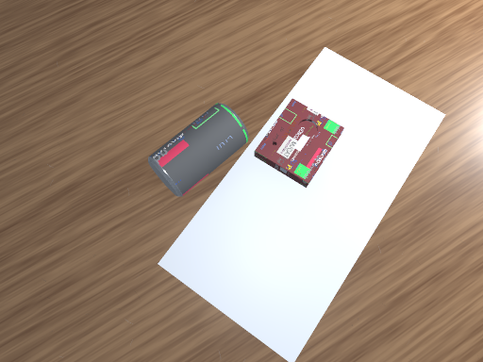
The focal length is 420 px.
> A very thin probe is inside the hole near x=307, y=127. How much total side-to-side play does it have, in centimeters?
2.7cm.
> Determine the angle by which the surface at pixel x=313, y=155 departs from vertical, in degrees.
90°.
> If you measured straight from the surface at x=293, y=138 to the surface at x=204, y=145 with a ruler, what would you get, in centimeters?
13.0cm.
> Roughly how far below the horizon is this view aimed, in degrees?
70°.
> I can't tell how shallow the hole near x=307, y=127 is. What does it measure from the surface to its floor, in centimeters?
0.5cm.
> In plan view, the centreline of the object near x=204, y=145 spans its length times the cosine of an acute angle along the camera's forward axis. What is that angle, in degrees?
47°.
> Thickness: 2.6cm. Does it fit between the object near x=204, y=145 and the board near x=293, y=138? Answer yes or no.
No.
